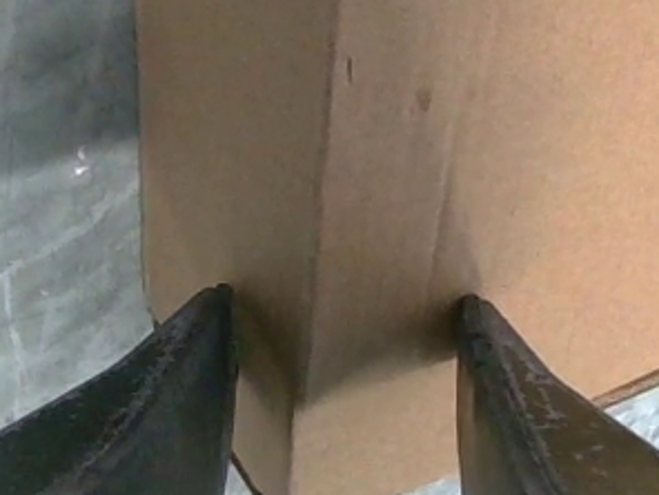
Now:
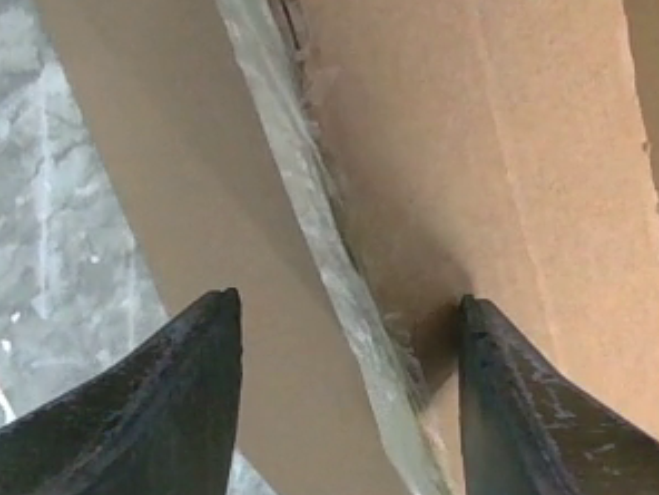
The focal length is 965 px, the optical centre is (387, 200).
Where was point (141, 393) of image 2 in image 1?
on the gripper
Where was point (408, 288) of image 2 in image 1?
moved
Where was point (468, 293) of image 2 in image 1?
moved
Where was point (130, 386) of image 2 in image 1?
on the gripper
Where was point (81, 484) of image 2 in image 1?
on the gripper
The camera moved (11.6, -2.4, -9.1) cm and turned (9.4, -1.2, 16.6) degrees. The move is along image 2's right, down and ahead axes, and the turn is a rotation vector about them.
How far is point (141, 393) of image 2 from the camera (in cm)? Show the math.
In image 1: it moves with the camera, so can't triangulate
Depth by eye ≈ 10.0 cm
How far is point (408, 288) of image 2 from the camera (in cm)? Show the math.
In image 1: it moved, so can't triangulate
Depth by eye ≈ 13.9 cm
